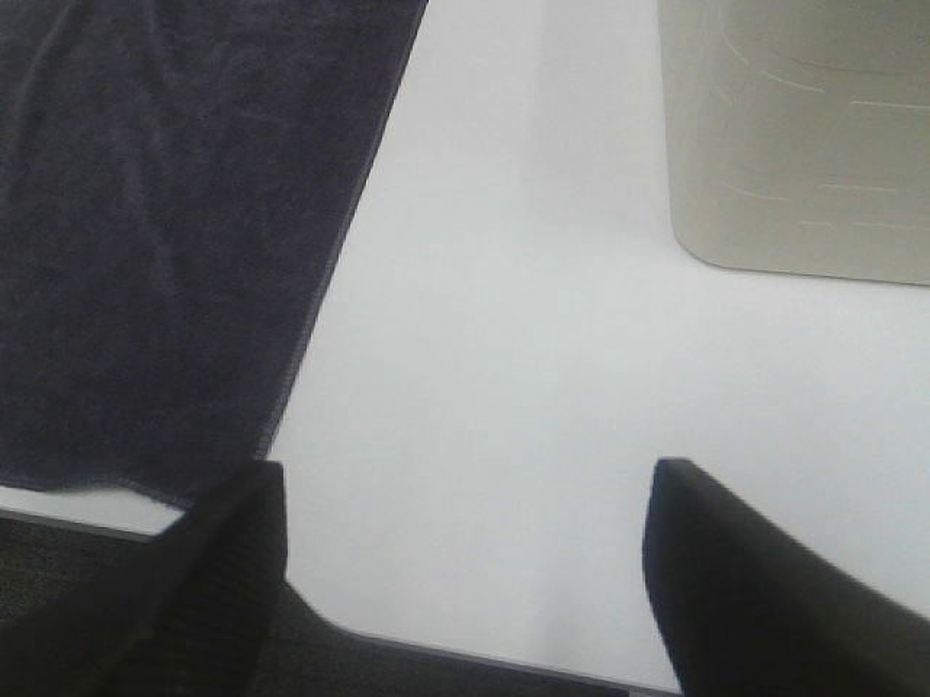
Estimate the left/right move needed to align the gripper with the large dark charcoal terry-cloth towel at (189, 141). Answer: 169 millimeters to the left
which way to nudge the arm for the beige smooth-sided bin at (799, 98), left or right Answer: Right
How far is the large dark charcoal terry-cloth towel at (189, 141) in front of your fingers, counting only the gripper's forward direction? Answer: 383 millimeters
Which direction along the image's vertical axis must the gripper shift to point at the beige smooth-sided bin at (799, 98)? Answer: Up
